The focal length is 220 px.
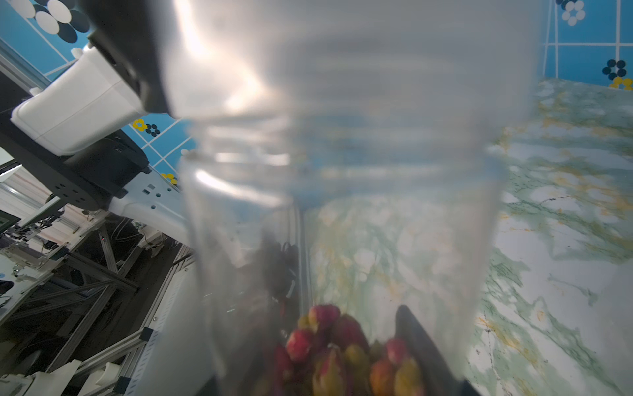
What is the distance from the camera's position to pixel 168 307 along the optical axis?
2.183ft

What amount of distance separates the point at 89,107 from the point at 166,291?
28.08 inches

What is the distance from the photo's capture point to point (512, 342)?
26.8 cm

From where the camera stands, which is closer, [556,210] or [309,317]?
[309,317]

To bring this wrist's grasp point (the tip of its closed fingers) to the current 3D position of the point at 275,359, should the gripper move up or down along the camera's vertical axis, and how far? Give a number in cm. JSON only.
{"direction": "down", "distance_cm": 14.2}

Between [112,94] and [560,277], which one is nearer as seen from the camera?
[112,94]

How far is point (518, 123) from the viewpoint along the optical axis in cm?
48.1

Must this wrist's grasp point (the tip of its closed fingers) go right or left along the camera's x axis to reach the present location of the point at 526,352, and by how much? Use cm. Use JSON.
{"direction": "right", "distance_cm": 22.8}

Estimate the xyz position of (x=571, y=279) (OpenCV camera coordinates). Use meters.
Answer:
(0.306, 0.101, 0.278)

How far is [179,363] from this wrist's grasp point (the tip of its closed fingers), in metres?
0.614

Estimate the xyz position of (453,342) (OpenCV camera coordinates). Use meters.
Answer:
(0.164, 0.183, 0.291)

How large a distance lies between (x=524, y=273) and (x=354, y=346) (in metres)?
0.264

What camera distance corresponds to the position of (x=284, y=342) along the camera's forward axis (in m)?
0.271

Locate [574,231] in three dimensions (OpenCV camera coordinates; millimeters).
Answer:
(344, 50, 309)

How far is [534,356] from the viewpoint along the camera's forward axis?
0.251 meters

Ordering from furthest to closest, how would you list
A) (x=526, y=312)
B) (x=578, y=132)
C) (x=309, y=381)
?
(x=578, y=132), (x=526, y=312), (x=309, y=381)

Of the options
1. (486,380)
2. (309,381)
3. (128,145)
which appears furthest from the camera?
(128,145)

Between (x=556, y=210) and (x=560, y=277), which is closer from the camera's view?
(x=560, y=277)

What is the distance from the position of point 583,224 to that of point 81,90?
0.602m

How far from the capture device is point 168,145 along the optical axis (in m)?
0.649

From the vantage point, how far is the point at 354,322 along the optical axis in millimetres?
285

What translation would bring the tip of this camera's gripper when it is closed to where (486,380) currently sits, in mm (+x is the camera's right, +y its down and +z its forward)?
(182, 153, 162)

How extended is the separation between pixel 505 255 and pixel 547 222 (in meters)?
0.079

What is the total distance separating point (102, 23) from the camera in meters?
0.114

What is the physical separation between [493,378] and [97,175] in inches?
21.26

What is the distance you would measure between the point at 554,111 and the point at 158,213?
75.4 centimetres

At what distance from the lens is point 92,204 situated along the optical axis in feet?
0.928
